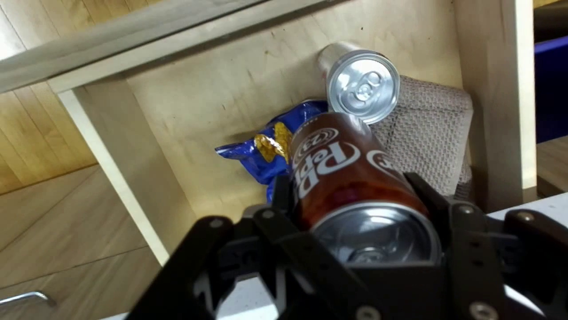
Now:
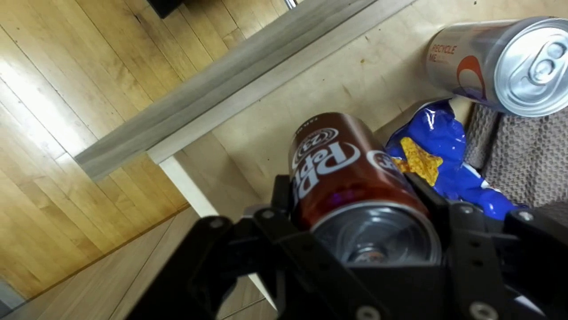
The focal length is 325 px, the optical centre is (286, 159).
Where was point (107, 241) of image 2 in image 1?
[29, 173]
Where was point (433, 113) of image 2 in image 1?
[309, 108]
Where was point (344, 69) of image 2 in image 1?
[250, 55]
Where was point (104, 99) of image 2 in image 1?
[52, 28]
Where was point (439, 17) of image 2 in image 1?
[333, 32]
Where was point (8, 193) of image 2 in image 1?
out of view
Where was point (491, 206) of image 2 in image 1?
hidden
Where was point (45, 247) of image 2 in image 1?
out of view
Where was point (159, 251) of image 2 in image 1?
[79, 191]
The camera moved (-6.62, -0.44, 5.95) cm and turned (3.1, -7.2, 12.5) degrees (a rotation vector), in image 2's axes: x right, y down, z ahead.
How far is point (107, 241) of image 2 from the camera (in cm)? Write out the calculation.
Match in image 1: (29, 173)
Lens distortion: small
Without the rotation = (29, 173) rotated by (-3.1, 7.2, -12.5) degrees = (98, 236)
Parallax in x = 98 - 107 = -9 px, too small to triangulate
Depth by eye ~ 119.9 cm
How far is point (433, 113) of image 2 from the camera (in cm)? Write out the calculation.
Match in image 1: (309, 108)
Lens distortion: small
Without the rotation = (309, 108) rotated by (-3.1, 7.2, -12.5) degrees = (340, 117)
Parallax in x = 340 - 433 = -93 px
Pixels from centre = 340 - 286 = 54 px
Depth = (focal length * move right - pixels from centre * move ahead) / parallax = (325 * (-6.62) - 54 * 5.95) / (-93) = (-2151.5 - 321.3) / (-93) = -2472.8 / (-93) = 26.6 cm
